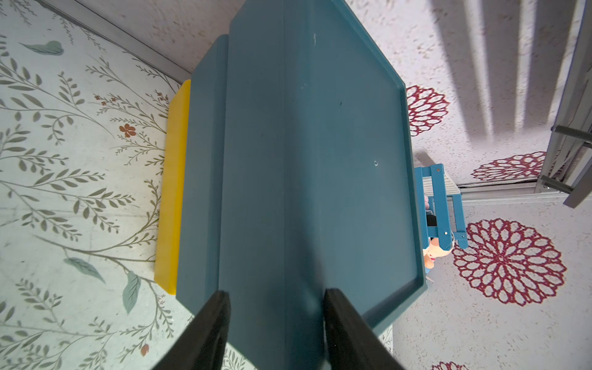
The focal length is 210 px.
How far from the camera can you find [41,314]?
6.98 inches

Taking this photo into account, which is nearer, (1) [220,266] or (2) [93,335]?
(1) [220,266]

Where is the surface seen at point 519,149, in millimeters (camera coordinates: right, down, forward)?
(492, -65, 426)

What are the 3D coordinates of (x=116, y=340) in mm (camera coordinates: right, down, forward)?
(-166, 149, 208)

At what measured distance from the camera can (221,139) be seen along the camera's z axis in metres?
0.158

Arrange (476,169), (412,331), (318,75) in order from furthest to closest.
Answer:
1. (412,331)
2. (476,169)
3. (318,75)

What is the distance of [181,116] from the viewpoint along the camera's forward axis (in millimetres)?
213

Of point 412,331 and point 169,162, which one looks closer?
point 169,162

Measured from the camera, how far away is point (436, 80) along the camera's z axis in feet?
1.007

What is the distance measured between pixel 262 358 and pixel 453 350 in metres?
0.838

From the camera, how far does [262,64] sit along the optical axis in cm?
12.4

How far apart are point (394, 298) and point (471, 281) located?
2.356 ft

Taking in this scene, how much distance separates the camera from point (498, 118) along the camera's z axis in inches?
14.06

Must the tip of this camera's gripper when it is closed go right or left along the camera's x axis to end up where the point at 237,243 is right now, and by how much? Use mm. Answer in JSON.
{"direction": "left", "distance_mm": 25}

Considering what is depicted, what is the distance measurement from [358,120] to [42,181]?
0.911ft

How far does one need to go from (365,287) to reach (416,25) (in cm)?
28.2

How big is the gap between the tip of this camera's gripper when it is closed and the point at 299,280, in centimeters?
1.8

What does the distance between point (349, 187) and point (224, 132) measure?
0.324ft

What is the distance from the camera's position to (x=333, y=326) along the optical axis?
8.1cm

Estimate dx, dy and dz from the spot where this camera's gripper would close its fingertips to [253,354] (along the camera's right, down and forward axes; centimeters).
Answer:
(-1.3, 2.4, 0.0)

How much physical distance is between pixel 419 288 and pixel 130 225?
0.954 feet

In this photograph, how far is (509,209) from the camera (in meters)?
0.618

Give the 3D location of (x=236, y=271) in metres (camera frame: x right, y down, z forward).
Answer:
(-0.025, 0.046, 0.114)

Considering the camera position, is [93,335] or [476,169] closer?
[93,335]

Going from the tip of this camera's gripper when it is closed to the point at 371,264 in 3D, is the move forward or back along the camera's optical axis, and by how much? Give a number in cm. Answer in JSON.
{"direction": "forward", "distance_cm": 4.3}

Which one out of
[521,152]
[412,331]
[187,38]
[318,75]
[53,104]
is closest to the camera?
[318,75]

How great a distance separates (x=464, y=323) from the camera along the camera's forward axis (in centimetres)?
61.6
